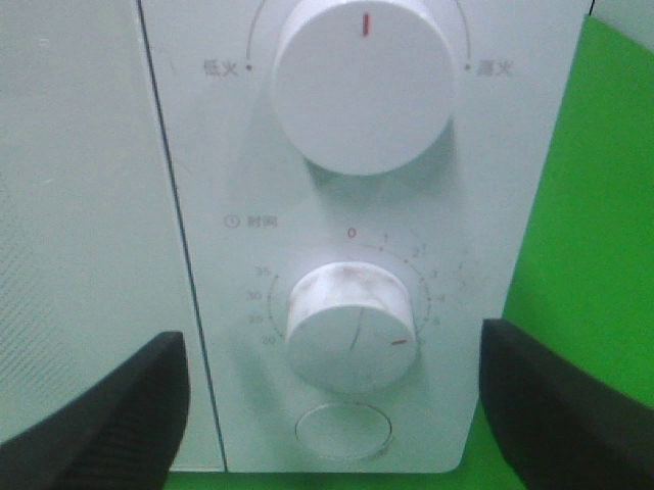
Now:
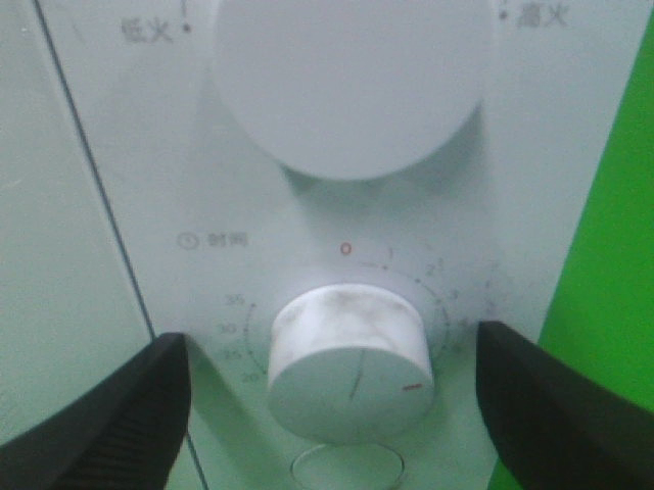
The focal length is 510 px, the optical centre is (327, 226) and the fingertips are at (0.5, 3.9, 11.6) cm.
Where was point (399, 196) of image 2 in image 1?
[393, 193]
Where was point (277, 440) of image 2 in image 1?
[286, 400]
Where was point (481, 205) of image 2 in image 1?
[454, 203]
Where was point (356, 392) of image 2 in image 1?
[355, 344]
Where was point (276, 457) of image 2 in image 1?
[284, 417]
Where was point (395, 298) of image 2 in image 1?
[388, 274]
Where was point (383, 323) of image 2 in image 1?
[378, 290]
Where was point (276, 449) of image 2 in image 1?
[285, 409]
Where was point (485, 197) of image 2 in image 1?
[458, 197]
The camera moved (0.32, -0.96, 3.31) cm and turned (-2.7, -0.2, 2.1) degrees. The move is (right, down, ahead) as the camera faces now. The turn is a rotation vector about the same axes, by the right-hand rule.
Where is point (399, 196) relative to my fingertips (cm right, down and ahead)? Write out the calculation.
Match in image 1: (393, 193)
Lens distortion: small
Corrected for the turn = (393, 193) rotated by (2.7, 0.2, -2.1) degrees = (393, 166)
Disparity in y = 166 − 196 = -30 px
Pixels from centre = 166 − 226 = -60 px
Depth = (focal length × move down − pixels from centre × move ahead) ÷ disparity = (510 × (-0.96) − (-60) × 3.31) ÷ (-30) = (-489.6 − (-198.6)) ÷ (-30) = -291 ÷ (-30) = 9.7 cm
Right of the camera = (x − centre x) × depth ÷ focal length = (399 − 327) × 9.7 ÷ 510 = 1.4 cm
Down from the camera = (y − centre y) × depth ÷ focal length = (196 − 226) × 9.7 ÷ 510 = -0.6 cm
Offset = (right, down, depth) − fingertips = (1.4, -0.6, 9.7) − (0.5, 3.9, 11.6) = (0.9, -4.5, -1.9) cm
Between the fingers? no
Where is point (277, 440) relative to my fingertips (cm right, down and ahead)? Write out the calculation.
Match in image 1: (286, 400)
Lens distortion: small
Corrected for the turn = (286, 400) rotated by (2.7, 0.2, -2.1) degrees = (294, 375)
Disparity in y = 375 − 440 = -65 px
Pixels from centre = 375 − 226 = 149 px
Depth = (focal length × move down − pixels from centre × move ahead) ÷ disparity = (510 × (-0.96) − 149 × 3.31) ÷ (-65) = (-489.6 − 493.19) ÷ (-65) = -982.79 ÷ (-65) = 15.1 cm
Right of the camera = (x − centre x) × depth ÷ focal length = (277 − 327) × 15.1 ÷ 510 = -1.5 cm
Down from the camera = (y − centre y) × depth ÷ focal length = (440 − 226) × 15.1 ÷ 510 = 6.3 cm
Offset = (right, down, depth) − fingertips = (-1.5, 6.3, 15.1) − (0.5, 3.9, 11.6) = (-2.0, 2.4, 3.5) cm
Between the fingers? no
